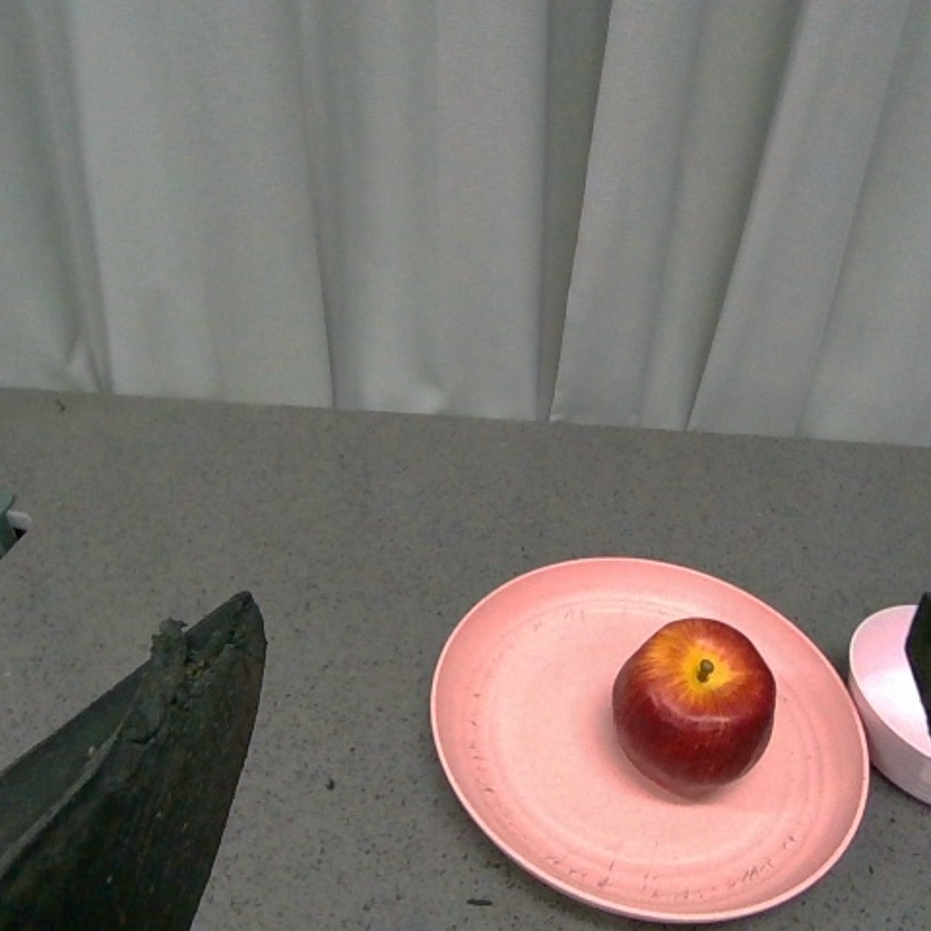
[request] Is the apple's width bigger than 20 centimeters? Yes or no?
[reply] no
